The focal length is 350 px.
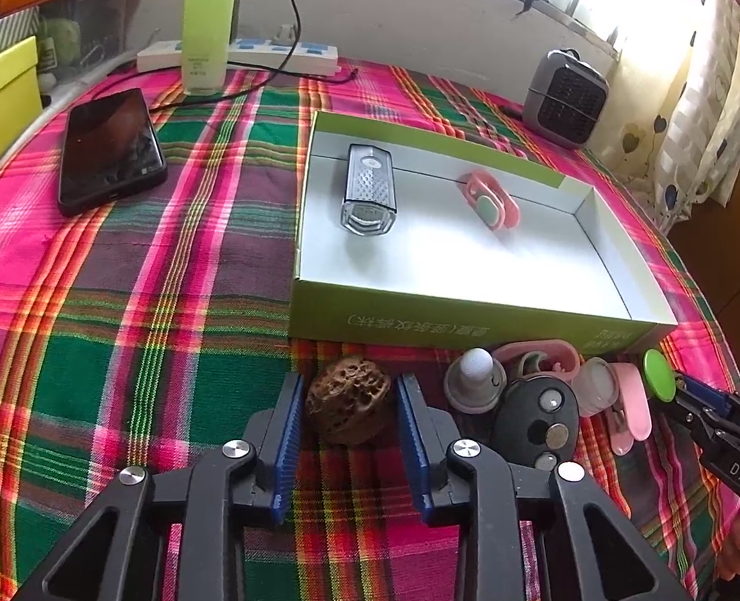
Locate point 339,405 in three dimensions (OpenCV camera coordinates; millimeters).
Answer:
(-9, 33, 107)

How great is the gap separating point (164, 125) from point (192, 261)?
0.524 ft

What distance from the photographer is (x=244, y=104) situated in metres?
0.260

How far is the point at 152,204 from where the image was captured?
0.164 m

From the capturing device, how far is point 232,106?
0.256 metres

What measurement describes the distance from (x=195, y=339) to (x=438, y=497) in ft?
0.352

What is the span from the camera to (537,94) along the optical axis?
0.376 m

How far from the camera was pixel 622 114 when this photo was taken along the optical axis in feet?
1.745

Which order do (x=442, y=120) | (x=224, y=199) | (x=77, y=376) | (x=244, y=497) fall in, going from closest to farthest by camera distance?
(x=244, y=497), (x=77, y=376), (x=224, y=199), (x=442, y=120)

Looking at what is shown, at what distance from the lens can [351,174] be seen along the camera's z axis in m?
0.179

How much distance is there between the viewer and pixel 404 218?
202 millimetres

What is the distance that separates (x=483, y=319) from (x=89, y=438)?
0.159 m

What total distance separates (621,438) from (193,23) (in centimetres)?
42.8

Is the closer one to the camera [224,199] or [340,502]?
[340,502]

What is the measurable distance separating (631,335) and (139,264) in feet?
0.879

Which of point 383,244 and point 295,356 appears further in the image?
point 383,244

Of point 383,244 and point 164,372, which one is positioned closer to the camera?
point 164,372

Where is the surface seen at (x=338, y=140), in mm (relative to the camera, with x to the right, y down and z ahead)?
(-20, -105, 213)

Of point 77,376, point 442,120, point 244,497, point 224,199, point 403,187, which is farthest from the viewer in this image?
point 442,120

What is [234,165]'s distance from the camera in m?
0.198

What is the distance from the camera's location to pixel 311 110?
275 mm

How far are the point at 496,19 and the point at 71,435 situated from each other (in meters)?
0.750

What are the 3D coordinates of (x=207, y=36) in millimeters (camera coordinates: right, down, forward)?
(-139, -234, 219)
